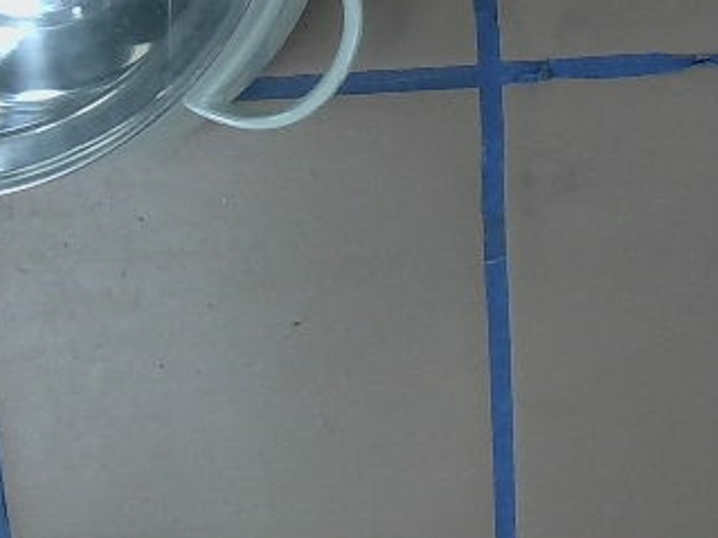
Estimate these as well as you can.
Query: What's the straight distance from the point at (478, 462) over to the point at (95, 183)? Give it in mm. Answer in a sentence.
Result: That's roughly 220 mm.
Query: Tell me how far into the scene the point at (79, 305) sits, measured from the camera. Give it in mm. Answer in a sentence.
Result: The camera is 492 mm from the point at (79, 305).
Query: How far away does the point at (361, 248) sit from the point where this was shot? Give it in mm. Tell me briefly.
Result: Close to 477 mm.
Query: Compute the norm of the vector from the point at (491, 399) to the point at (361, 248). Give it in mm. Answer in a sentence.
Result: My estimate is 94 mm.
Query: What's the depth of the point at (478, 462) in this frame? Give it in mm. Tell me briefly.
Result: Roughly 498 mm.
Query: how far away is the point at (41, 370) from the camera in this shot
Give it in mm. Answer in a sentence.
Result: Its depth is about 501 mm.
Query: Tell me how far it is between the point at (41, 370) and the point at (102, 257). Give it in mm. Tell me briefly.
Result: roughly 63 mm
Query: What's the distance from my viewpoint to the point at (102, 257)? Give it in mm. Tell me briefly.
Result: Around 485 mm.
